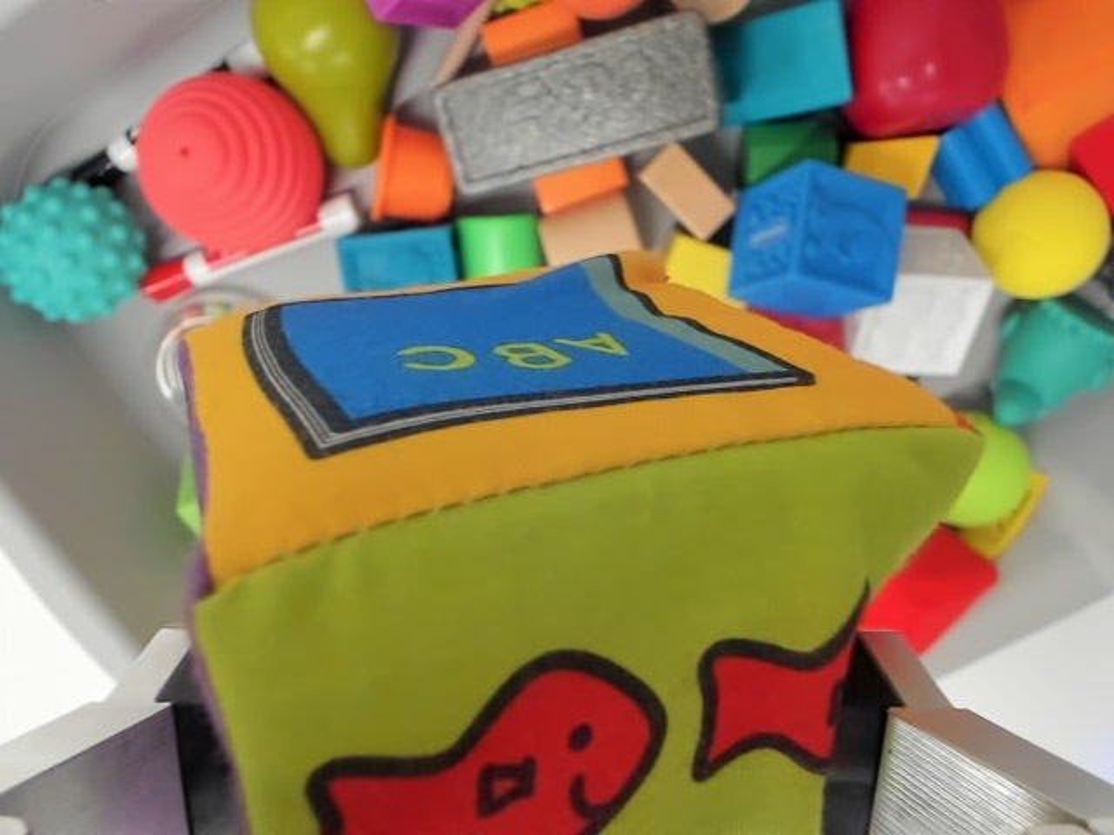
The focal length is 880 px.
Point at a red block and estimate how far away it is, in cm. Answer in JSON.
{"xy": [946, 574], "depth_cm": 45.2}
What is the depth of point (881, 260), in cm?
40.0
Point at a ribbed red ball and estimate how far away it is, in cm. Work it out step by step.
Pixel: (230, 155)
Edge pixels: (230, 73), (230, 251)
Span in pixels = 251 - 73 = 178 px
Real span ≈ 7.9 cm
Distance = focal length * real span / span in pixels = 880 * 7.9 / 178 = 39.1 cm
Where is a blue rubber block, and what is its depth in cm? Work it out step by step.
Pixel: (818, 227)
Edge pixels: (736, 227), (899, 253)
Span in pixels = sqrt((899 - 736)^2 + (253 - 227)^2) = 165 px
Real span ≈ 7.6 cm
Distance = focal length * real span / span in pixels = 880 * 7.6 / 165 = 40.5 cm
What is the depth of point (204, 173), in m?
0.39
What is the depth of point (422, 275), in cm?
42.7
